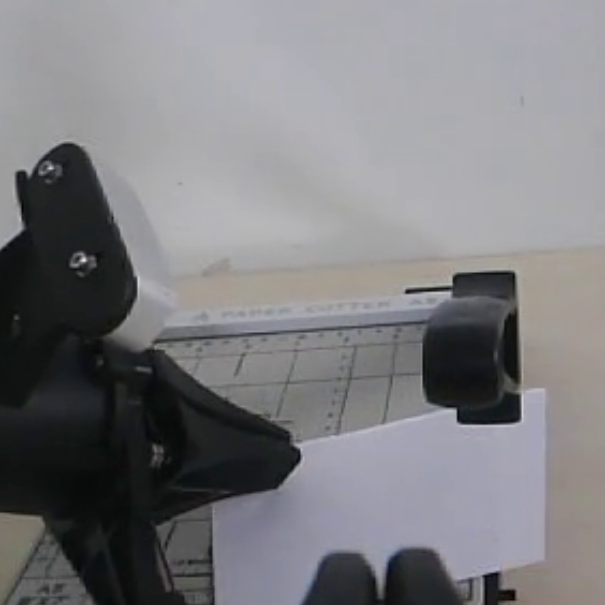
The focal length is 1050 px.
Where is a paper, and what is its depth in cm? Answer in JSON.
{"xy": [447, 485], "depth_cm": 36.2}
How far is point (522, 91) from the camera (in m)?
0.636
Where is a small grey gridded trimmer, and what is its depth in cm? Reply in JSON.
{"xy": [325, 367], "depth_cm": 51.4}
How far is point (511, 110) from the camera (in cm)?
64.2
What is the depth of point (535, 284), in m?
0.652
